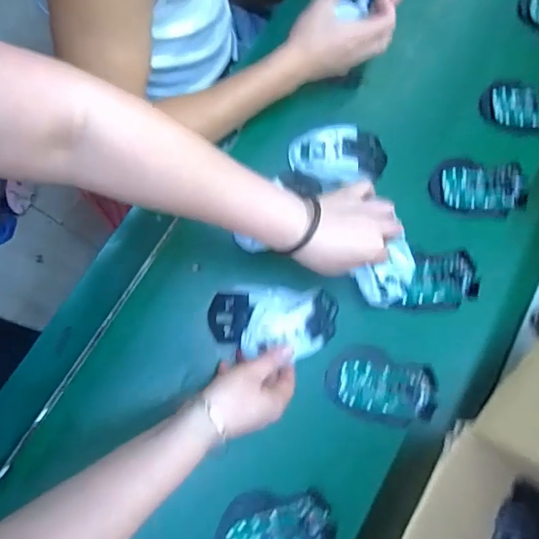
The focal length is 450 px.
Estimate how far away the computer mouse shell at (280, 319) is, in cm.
47.3
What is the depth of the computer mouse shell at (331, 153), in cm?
53.5
